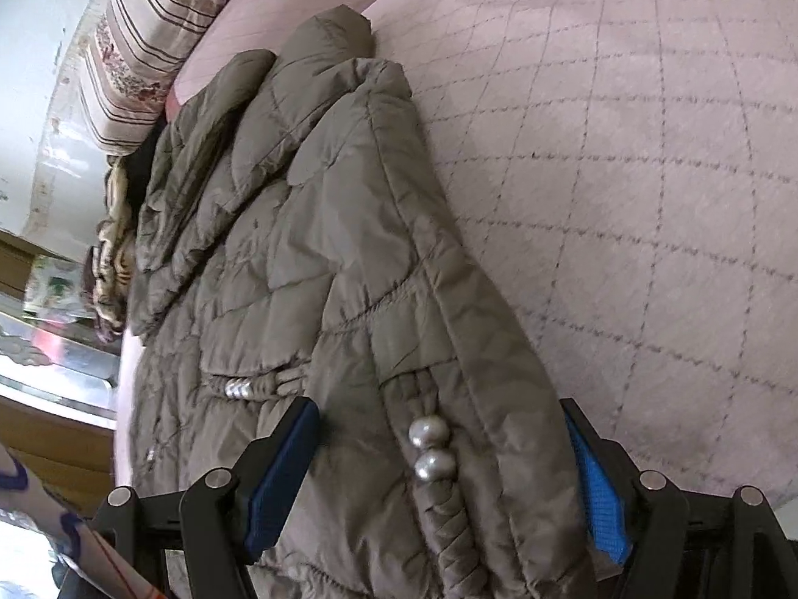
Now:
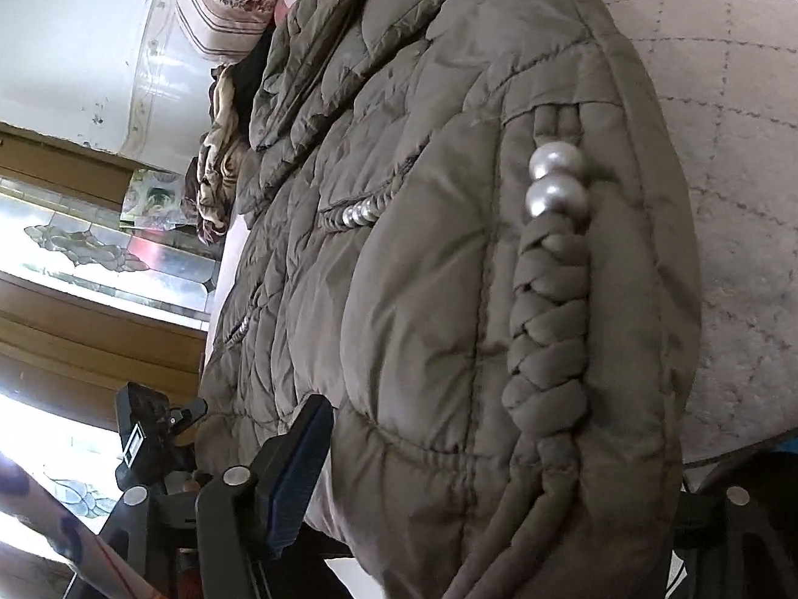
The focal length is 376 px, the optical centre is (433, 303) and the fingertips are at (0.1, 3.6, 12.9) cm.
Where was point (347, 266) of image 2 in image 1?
[232, 444]
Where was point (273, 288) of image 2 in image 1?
[170, 431]
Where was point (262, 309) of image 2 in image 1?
[164, 448]
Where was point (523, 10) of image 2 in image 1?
[354, 224]
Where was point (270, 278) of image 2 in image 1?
[167, 419]
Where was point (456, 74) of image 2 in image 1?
[309, 265]
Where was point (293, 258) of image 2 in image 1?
[185, 411]
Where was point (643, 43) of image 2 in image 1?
[480, 227]
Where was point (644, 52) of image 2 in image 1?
[479, 242]
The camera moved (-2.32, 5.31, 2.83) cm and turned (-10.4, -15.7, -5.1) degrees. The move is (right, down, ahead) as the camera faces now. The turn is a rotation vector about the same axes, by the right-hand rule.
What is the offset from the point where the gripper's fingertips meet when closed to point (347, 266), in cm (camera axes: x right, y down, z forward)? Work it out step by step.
In image 1: (232, 444)
Lens distortion: too large to triangulate
Depth ≈ 17.2 cm
Right of the camera = (x - centre x) * depth / focal length = (347 - 433) * 17.2 / 376 = -3.9 cm
Down from the camera = (y - centre y) * depth / focal length = (266 - 303) * 17.2 / 376 = -1.7 cm
Offset = (right, down, depth) - fingertips = (-3.9, -1.7, 17.2) - (0.1, 3.6, 12.9) = (-4.0, -5.3, 4.3) cm
Would the fingertips close on that exact spot? no
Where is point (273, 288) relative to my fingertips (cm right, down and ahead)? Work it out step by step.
In image 1: (170, 431)
Lens distortion: too large to triangulate
Depth ≈ 28.5 cm
Right of the camera ≈ -12.9 cm
Down from the camera ≈ -1.2 cm
Offset = (right, down, depth) - fingertips = (-12.9, -1.2, 28.5) - (0.1, 3.6, 12.9) = (-13.0, -4.8, 15.6) cm
Would the fingertips close on that exact spot? no
